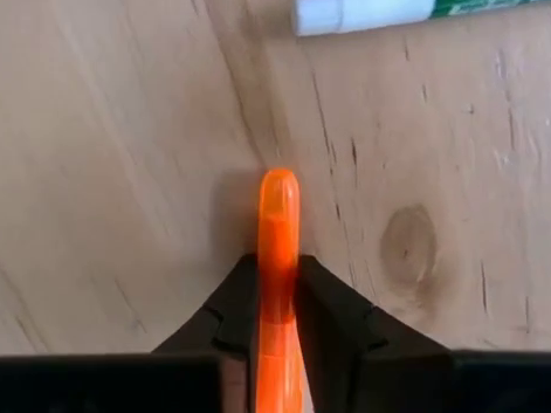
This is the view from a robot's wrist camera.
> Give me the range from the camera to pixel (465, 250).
10.7 centimetres
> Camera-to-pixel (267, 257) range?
9.4 centimetres
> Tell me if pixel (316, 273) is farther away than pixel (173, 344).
yes
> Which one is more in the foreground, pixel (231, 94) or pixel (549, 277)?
pixel (231, 94)
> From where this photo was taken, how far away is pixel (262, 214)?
9.2 centimetres
